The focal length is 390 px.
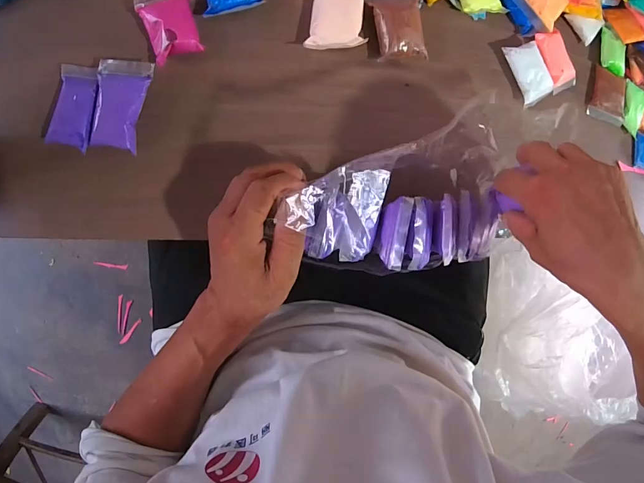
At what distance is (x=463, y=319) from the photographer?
425mm

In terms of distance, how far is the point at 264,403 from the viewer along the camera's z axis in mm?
304

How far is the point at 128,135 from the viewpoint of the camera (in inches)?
11.15

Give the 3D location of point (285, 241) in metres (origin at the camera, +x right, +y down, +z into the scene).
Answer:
(-0.025, 0.000, 0.264)

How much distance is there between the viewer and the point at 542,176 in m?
0.214

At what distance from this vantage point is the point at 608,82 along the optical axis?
33.5 cm

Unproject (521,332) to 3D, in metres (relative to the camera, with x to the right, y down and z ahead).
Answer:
(0.261, 0.126, 0.454)

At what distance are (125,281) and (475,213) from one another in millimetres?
924

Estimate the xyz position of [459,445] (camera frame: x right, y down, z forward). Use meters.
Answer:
(0.095, 0.155, 0.245)

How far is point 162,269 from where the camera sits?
408 mm

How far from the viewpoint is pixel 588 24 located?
324mm

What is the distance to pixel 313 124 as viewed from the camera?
31.7cm

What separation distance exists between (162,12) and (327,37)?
0.489 ft

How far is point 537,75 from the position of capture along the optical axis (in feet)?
1.042

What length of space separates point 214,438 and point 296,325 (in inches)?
5.32
